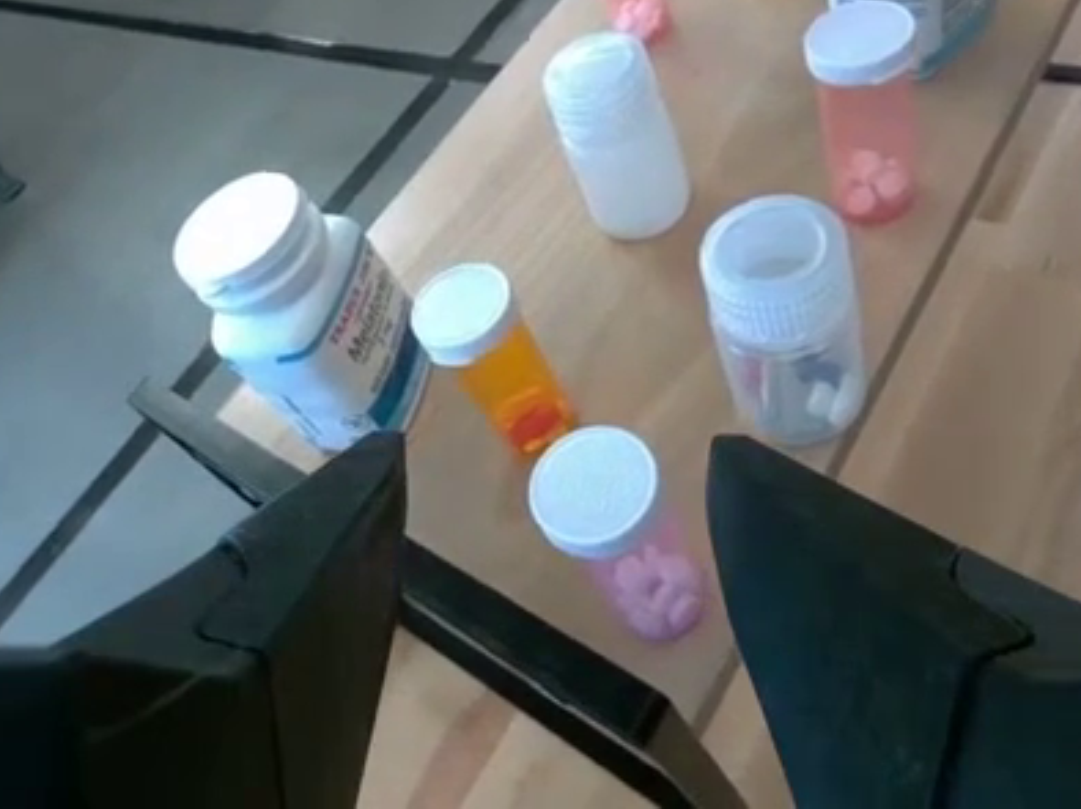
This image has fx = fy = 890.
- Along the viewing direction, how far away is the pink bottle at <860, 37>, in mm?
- 229 mm
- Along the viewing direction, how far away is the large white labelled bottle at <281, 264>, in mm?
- 230 mm
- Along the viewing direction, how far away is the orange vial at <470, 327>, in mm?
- 213 mm
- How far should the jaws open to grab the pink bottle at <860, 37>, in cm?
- 2.4 cm
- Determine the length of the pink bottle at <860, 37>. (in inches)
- 2.5 in
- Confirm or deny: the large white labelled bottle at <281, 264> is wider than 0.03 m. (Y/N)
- Y
